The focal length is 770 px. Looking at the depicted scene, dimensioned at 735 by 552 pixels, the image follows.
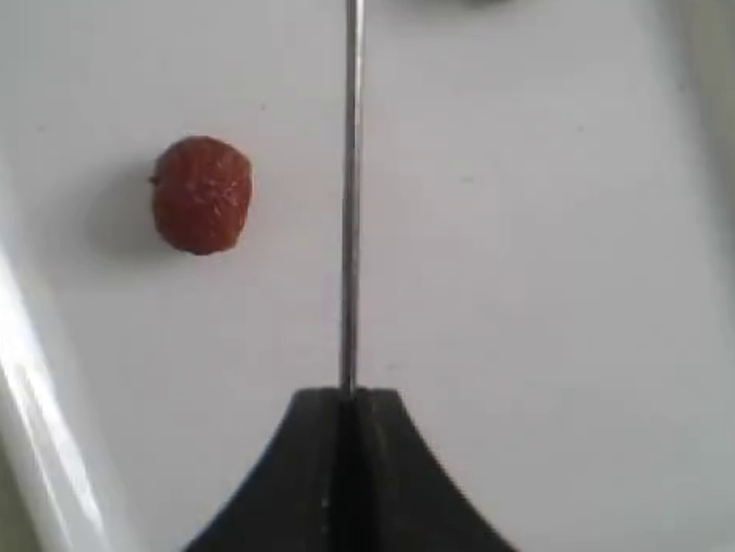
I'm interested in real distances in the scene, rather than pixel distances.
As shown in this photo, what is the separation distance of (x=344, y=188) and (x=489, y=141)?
3.6 cm

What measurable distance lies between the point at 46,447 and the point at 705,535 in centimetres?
16.1

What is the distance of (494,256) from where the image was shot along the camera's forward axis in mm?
188

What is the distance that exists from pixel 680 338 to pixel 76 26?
0.534 feet

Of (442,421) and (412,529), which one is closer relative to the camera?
(412,529)

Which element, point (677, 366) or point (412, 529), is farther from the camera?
point (677, 366)

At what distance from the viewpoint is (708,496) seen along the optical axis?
0.20m

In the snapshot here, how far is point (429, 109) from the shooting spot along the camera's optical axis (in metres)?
0.18

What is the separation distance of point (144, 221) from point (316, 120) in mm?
49

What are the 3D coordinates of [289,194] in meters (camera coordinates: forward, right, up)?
(0.186, -0.019, 0.020)

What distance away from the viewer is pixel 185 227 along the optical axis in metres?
0.17

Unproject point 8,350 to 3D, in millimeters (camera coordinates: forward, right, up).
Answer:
(186, -86, -18)

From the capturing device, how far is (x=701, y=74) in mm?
182

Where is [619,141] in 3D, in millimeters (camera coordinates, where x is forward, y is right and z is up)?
(185, 59, 32)

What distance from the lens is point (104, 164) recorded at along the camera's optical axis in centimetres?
18.6

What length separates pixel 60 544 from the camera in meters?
0.19

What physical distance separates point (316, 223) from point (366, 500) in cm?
10.3

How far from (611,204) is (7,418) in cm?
15.4

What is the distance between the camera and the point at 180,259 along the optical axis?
0.19 meters

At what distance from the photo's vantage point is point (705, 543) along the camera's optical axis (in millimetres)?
197

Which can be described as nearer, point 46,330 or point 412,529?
point 412,529
